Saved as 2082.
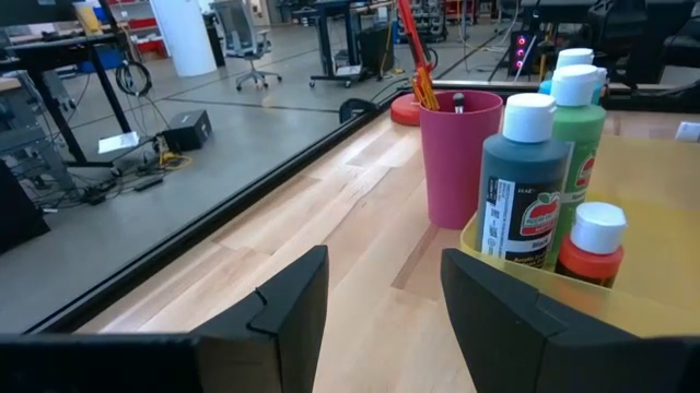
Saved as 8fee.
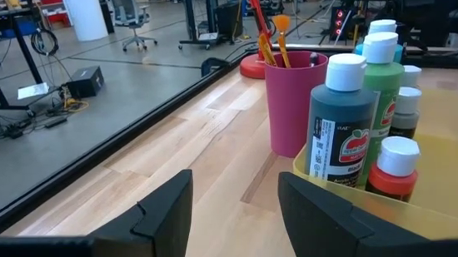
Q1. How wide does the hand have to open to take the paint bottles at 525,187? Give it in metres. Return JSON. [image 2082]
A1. {"result_m": 0.049}

